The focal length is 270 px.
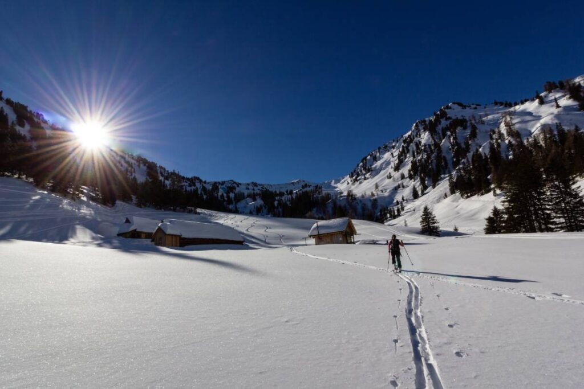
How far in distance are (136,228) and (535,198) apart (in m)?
65.5

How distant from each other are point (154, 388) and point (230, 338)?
1502 millimetres

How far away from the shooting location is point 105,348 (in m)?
3.53

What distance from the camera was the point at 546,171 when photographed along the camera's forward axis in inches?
1422

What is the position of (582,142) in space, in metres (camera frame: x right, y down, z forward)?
(79.89, -14.45, 73.75)

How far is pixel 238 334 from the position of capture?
4277 mm

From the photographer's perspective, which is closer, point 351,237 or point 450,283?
point 450,283

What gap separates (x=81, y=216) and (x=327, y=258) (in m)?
58.5

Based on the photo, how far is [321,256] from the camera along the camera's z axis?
865 inches

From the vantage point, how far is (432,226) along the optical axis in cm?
6881

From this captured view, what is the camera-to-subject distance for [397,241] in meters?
13.9

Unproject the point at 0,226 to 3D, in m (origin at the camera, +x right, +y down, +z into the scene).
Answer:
(-43.96, 4.90, 40.34)

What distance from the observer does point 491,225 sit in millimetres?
47750

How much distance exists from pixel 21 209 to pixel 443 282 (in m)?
68.9

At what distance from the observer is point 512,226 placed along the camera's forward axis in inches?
1575

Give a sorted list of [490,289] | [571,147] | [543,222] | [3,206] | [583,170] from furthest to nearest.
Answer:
[571,147] → [583,170] → [3,206] → [543,222] → [490,289]

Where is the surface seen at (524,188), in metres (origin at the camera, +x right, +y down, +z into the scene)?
(31.96, -0.78, 36.81)

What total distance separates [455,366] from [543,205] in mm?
46723

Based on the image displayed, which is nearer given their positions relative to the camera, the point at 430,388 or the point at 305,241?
the point at 430,388

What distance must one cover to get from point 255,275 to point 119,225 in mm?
59891

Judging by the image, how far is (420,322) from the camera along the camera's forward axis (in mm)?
5312

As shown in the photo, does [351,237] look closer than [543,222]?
No

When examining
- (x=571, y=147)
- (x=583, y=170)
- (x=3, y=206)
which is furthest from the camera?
(x=571, y=147)
